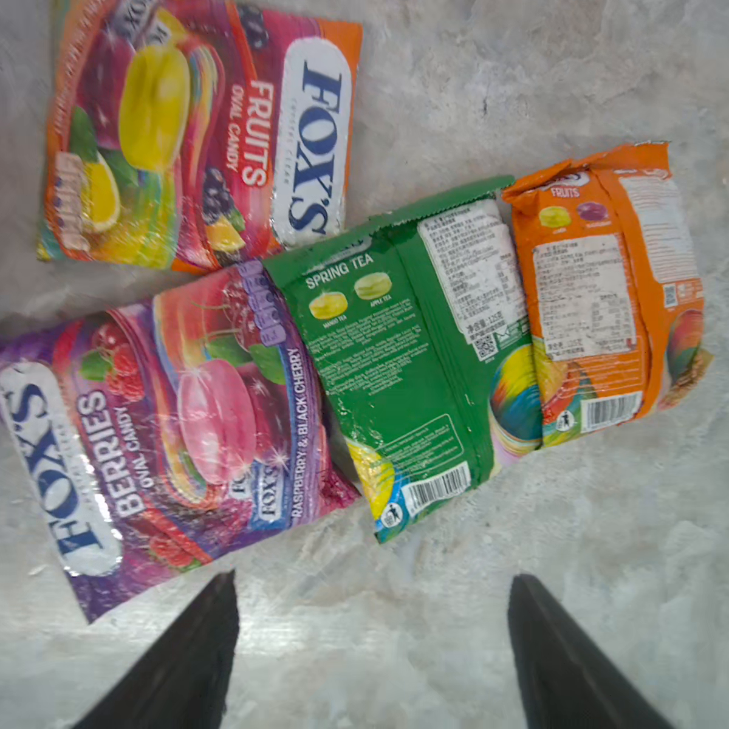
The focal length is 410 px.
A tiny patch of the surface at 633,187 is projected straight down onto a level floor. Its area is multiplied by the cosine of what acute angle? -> 23°.
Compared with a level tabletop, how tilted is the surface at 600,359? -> 9°.
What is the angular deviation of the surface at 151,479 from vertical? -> 84°.
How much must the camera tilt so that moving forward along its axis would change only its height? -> 9°.
